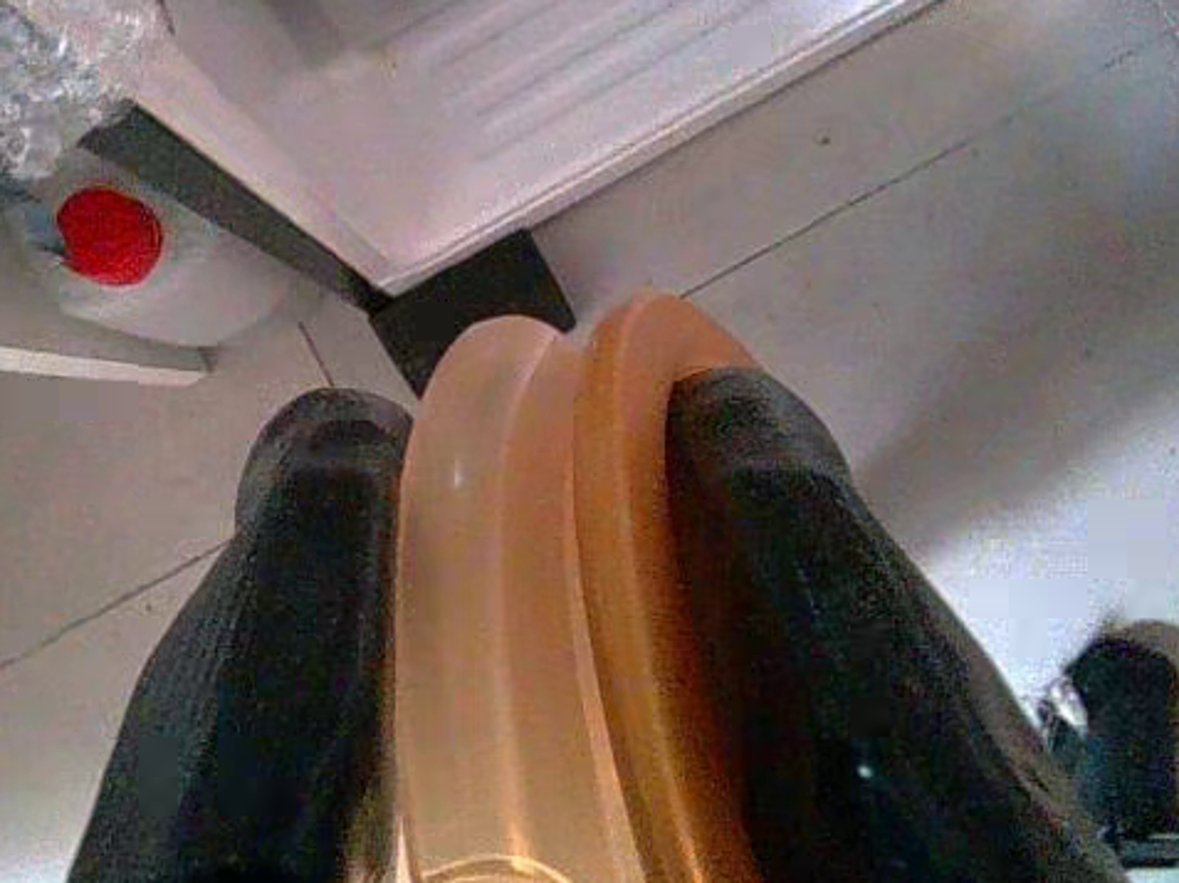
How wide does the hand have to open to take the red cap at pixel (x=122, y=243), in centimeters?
The red cap at pixel (x=122, y=243): about 4.7 centimeters.

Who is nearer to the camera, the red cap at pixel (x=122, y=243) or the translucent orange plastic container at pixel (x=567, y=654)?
Going with the translucent orange plastic container.

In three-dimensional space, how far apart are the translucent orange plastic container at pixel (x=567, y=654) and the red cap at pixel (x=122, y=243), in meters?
approx 0.399 meters

